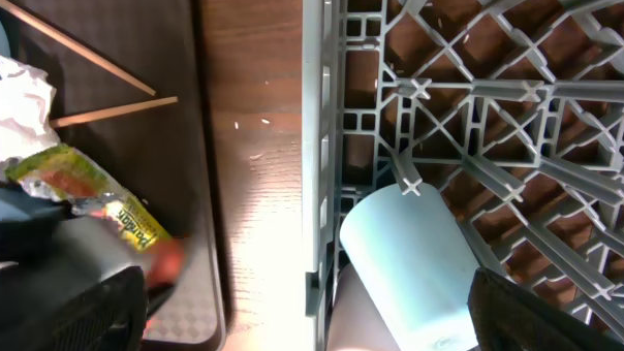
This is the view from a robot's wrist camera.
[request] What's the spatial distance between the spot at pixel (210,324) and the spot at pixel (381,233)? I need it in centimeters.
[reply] Roughly 23.6 centimeters.
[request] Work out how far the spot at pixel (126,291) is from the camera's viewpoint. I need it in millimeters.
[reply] Roughly 85 millimeters.
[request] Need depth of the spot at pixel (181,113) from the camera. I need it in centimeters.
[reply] Roughly 28.7 centimeters.
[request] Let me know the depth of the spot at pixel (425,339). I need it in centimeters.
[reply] Roughly 16.5 centimeters.
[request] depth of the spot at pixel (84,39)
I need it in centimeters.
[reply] Roughly 28.3 centimeters.
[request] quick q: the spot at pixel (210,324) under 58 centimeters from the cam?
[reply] Yep.
